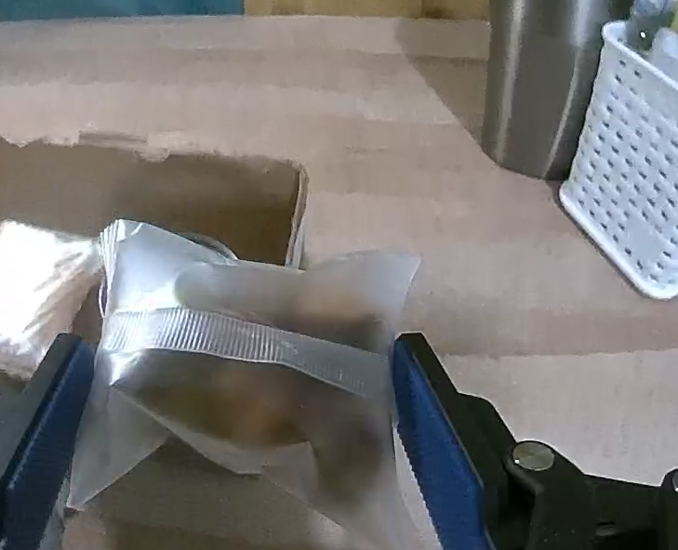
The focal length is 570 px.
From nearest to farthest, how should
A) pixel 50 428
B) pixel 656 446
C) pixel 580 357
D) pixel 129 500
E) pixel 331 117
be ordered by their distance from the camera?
pixel 50 428 < pixel 129 500 < pixel 656 446 < pixel 580 357 < pixel 331 117

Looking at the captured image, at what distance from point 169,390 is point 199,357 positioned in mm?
10

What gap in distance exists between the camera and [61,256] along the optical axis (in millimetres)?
250

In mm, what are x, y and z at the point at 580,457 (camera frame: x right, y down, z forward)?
(111, 84, 235)

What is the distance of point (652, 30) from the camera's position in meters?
0.25

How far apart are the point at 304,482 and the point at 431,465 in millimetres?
40

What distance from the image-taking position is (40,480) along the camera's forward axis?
76mm

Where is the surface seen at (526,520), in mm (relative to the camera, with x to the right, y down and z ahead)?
(27, 35, 73)

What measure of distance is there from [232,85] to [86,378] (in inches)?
13.78

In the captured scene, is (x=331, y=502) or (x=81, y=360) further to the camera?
(x=331, y=502)

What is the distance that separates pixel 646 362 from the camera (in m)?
0.26

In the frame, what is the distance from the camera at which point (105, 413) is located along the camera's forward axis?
10.7cm

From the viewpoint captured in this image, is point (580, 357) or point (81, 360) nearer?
point (81, 360)

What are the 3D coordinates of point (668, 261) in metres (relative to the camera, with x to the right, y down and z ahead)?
(0.175, -0.001, 0.267)

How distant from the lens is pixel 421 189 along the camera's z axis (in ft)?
1.12

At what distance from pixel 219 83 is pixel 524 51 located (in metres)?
0.23

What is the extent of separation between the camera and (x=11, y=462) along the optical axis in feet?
0.23

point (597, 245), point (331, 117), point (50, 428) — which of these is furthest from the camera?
point (331, 117)

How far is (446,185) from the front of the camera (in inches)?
13.56

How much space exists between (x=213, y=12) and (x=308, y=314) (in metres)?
0.46

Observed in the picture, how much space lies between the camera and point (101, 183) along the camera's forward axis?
0.26 meters

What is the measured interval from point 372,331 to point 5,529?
8.3 cm

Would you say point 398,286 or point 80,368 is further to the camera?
point 398,286
